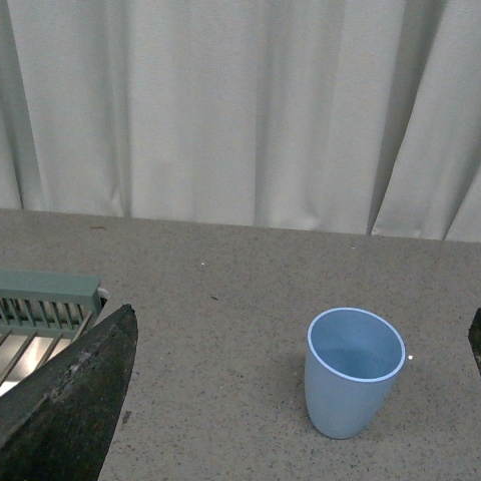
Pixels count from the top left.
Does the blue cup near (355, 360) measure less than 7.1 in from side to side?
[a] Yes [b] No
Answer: [a] Yes
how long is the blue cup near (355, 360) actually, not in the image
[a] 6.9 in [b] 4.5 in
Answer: [b] 4.5 in
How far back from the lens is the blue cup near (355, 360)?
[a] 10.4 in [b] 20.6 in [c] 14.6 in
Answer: [c] 14.6 in
